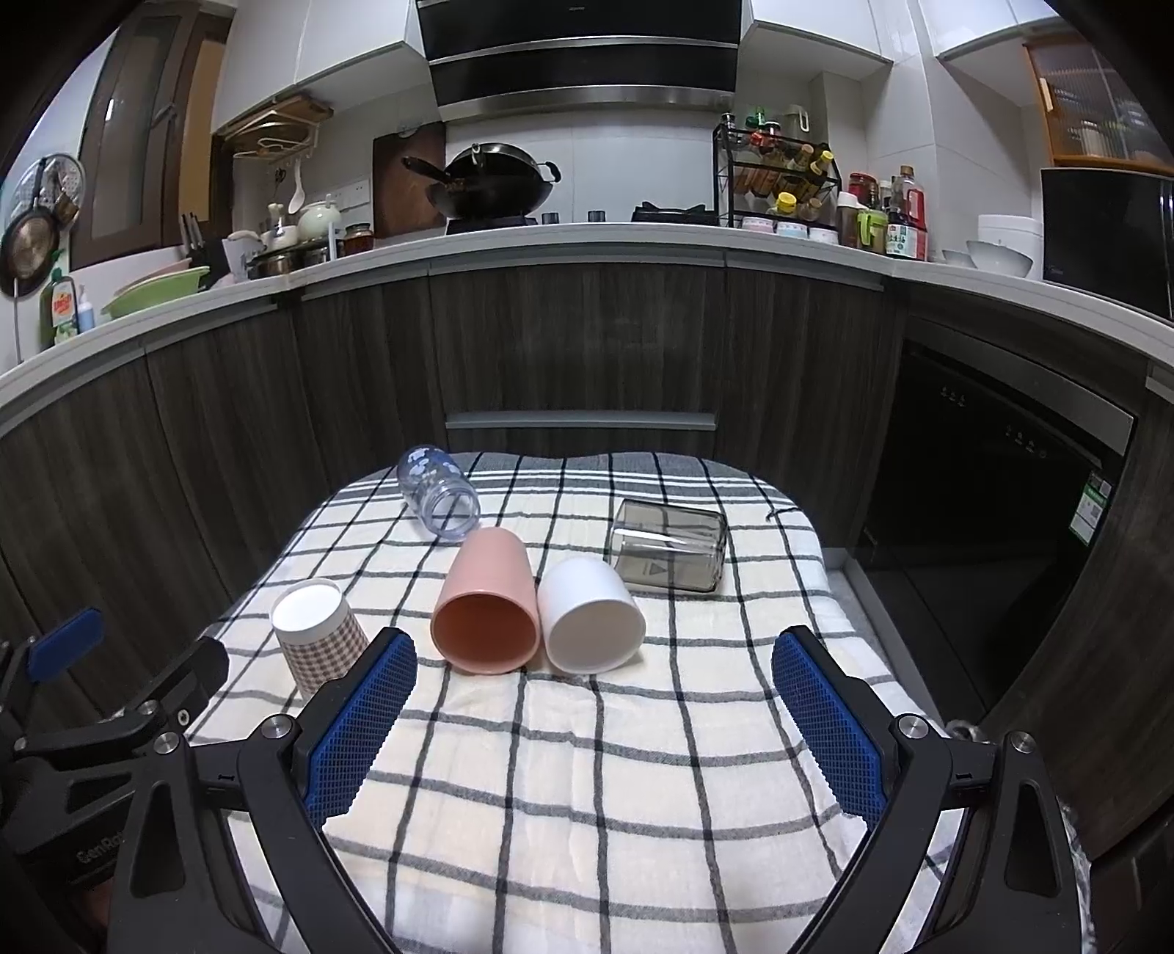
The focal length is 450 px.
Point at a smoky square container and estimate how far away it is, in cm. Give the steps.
Pixel: (670, 545)
Opposite edges: (609, 538), (724, 553)
Apparent span = √((724 - 609)² + (553 - 538)²) = 116 px
True span ≈ 9.3 cm
Distance = focal length · true span / apparent span = 450 · 9.3 / 116 = 36.1 cm
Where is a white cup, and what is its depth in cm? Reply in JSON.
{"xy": [591, 615], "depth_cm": 27.4}
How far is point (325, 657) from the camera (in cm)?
21.2
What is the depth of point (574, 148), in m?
1.052
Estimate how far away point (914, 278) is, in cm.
61.2
